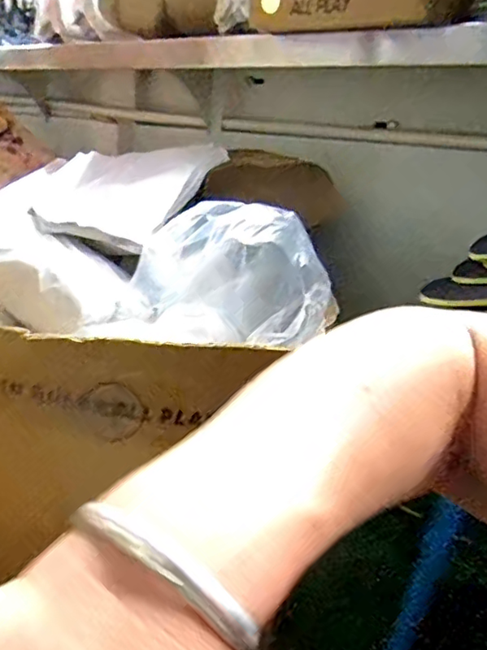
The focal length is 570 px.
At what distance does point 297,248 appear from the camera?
53.4 cm

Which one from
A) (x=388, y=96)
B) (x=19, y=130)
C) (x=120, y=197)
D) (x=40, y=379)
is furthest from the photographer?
(x=19, y=130)

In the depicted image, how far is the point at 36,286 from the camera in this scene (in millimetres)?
565

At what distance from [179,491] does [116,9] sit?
921 millimetres

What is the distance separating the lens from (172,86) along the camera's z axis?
1073 mm

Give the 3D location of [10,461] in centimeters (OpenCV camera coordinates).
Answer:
(-19.6, 11.6, 45.6)

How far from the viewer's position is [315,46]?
0.74 m

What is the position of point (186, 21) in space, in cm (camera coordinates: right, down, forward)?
(-8.9, -46.0, 87.1)

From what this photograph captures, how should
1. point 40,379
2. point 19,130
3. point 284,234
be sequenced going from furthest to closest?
point 19,130, point 284,234, point 40,379

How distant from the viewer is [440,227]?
3.136ft

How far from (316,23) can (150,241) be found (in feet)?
1.05

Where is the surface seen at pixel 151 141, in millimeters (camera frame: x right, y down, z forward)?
(-186, -366, 1135)

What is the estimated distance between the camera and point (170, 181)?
29.92 inches

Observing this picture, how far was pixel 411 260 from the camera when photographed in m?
1.02

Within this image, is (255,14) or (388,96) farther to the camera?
(388,96)

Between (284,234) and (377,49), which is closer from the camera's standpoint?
(284,234)

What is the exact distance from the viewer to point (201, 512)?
0.14 metres

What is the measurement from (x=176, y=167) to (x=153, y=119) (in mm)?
376

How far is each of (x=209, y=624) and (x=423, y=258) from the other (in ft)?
3.15

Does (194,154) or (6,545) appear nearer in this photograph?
(6,545)

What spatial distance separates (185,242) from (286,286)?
0.13 m

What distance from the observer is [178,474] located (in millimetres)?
151
